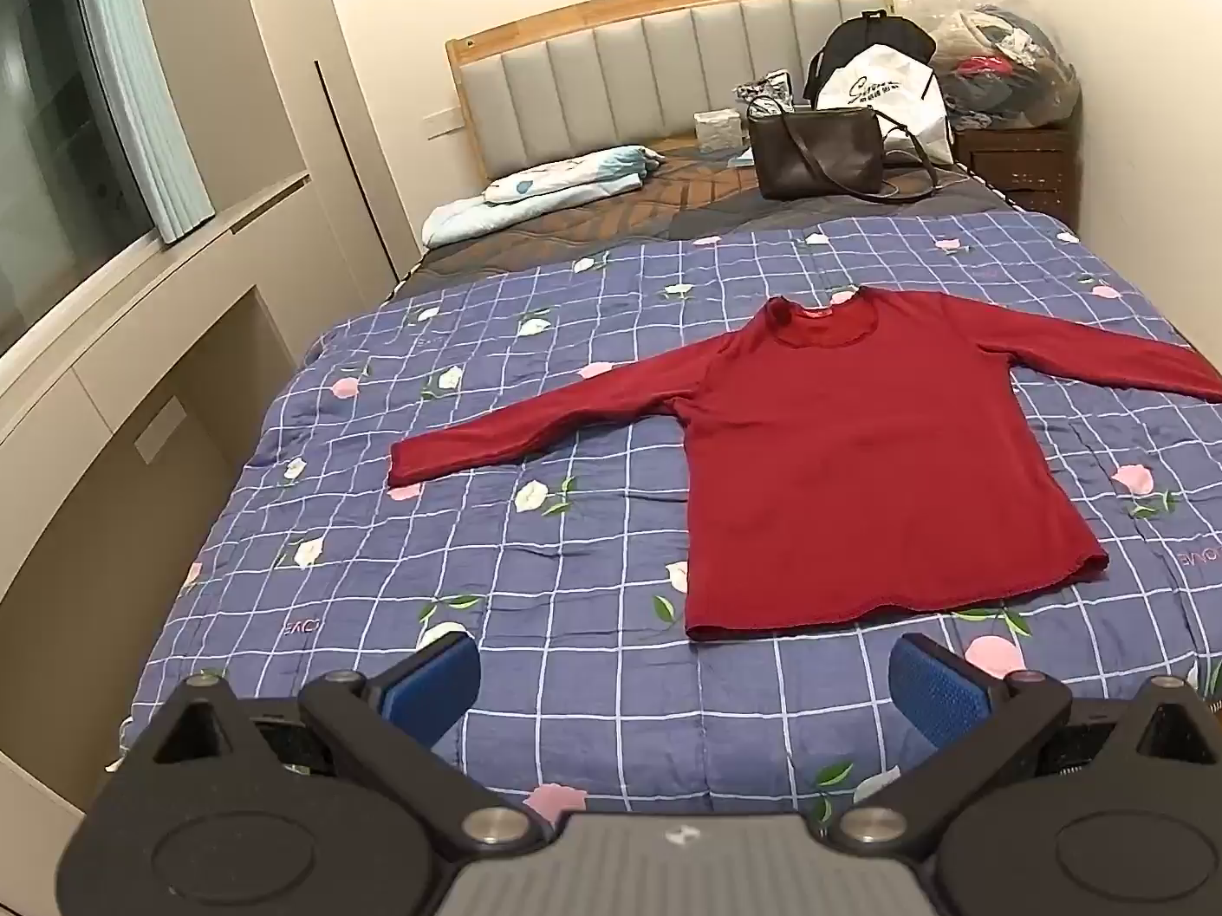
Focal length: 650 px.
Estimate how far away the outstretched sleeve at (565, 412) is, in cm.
87.0
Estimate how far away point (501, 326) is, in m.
1.039
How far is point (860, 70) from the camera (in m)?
1.440
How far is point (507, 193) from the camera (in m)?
1.620
